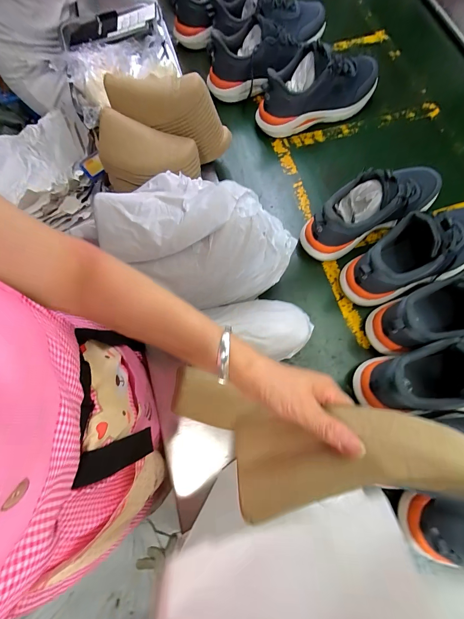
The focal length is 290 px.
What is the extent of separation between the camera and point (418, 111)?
75.4cm

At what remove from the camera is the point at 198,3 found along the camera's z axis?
2.461 ft

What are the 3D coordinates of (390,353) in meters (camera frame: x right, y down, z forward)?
(0.289, 0.080, 0.529)

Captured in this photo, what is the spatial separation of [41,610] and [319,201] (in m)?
1.354

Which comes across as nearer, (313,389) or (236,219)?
(313,389)

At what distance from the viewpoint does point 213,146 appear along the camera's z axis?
0.620m

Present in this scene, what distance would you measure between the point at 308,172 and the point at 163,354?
565 millimetres

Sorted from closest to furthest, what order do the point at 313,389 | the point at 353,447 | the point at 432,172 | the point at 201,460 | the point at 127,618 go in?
the point at 353,447 < the point at 313,389 < the point at 201,460 < the point at 432,172 < the point at 127,618

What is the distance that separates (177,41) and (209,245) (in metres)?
0.840

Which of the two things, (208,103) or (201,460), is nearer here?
(201,460)

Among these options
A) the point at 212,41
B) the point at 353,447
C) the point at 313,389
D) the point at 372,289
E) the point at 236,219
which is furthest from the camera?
the point at 212,41

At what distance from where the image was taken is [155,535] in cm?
85.4

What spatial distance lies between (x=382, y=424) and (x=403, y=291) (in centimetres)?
40.6

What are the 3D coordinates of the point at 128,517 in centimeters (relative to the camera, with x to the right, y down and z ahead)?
(-14.2, 28.5, 39.8)

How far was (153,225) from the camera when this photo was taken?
1.279 ft

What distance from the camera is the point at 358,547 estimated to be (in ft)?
0.515

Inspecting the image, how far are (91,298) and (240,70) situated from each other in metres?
0.739

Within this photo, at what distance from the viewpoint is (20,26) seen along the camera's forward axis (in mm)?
810

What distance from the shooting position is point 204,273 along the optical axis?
1.435 ft

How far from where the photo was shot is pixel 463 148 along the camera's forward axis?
73.0 cm

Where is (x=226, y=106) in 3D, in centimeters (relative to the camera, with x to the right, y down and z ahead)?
(-1.4, -54.4, 77.6)

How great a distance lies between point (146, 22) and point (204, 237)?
0.740m

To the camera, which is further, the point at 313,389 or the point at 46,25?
the point at 46,25
